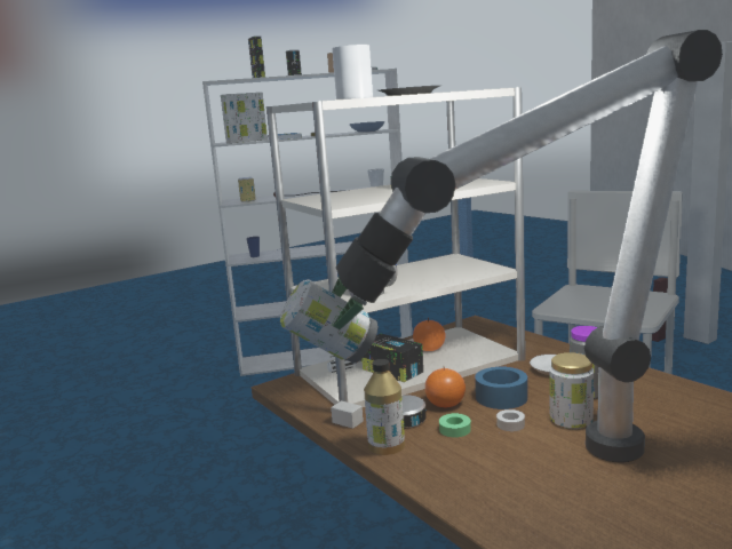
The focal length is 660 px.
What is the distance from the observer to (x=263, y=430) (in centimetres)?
266.8

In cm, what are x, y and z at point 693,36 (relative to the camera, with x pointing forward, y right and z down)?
(96.3, 47.8, -34.8)

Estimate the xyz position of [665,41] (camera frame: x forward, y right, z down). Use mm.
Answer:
(1006, 456, -355)

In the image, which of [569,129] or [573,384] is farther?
[573,384]

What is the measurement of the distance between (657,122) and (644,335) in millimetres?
1375

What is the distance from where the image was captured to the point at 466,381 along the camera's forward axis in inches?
57.91

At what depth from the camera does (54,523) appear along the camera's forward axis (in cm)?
214.7

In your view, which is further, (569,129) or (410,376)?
(410,376)

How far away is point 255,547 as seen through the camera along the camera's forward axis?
1.95 metres

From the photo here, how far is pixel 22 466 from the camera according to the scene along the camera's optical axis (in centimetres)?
253.0

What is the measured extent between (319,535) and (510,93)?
1381mm

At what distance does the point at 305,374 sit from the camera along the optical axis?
1.54 meters

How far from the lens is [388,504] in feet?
6.92

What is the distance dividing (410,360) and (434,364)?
0.348 feet

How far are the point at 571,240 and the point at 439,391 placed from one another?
156.6cm

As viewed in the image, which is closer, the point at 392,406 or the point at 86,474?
the point at 392,406

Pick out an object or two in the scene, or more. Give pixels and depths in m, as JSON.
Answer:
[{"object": "block", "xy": [347, 414], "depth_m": 1.292}, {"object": "box", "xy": [398, 356], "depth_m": 1.444}]

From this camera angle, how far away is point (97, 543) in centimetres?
202.4
